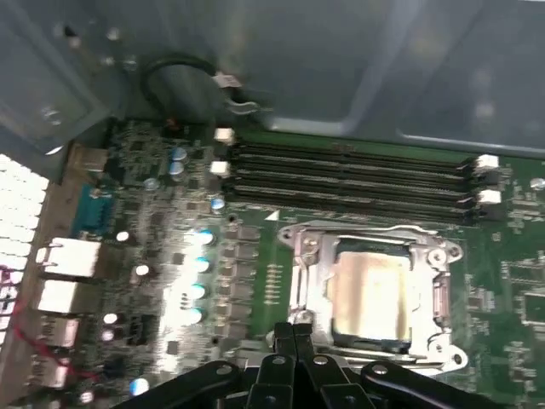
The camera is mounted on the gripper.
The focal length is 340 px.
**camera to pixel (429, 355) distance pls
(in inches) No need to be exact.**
7 in

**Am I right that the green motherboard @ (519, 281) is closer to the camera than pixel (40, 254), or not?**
no

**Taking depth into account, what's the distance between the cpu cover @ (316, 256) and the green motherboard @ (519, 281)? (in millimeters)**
115 mm

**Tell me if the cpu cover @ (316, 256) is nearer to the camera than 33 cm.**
yes

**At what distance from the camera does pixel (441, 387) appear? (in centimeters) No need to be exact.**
10 cm

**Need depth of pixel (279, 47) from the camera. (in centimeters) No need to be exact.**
14 cm

